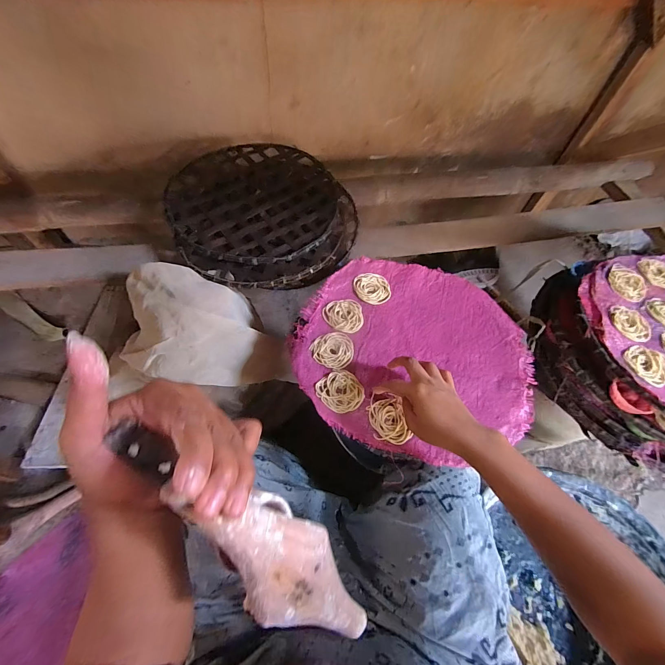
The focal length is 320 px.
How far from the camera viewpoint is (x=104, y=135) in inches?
34.44

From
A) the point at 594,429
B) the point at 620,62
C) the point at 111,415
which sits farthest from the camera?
the point at 620,62

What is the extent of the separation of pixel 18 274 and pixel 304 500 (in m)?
0.703

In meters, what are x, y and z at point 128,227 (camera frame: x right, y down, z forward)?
(-0.699, -0.360, 1.097)

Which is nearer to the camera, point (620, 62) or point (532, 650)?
point (532, 650)

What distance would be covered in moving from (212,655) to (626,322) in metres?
0.788

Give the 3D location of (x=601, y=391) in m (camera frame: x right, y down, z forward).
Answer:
(0.437, 0.096, 0.521)

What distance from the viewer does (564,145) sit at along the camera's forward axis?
3.376 feet

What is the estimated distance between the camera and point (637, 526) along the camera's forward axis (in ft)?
2.049

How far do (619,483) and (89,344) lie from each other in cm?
115.6

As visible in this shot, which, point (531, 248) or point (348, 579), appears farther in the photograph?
point (531, 248)

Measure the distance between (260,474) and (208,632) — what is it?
18.3cm

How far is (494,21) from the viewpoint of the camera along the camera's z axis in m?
0.749

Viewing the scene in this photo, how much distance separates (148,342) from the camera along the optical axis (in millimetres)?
559

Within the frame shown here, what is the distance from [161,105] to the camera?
814 millimetres

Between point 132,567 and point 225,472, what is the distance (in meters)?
0.150

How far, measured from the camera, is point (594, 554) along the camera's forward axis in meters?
0.292

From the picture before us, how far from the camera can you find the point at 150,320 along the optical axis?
1.805ft

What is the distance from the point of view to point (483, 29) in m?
0.758

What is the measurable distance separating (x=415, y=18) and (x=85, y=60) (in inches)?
29.97

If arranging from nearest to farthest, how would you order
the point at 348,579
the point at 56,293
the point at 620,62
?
1. the point at 348,579
2. the point at 620,62
3. the point at 56,293

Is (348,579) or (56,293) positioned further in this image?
(56,293)

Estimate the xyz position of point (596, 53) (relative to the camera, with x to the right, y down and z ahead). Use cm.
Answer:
(69.3, -73.4, 84.1)
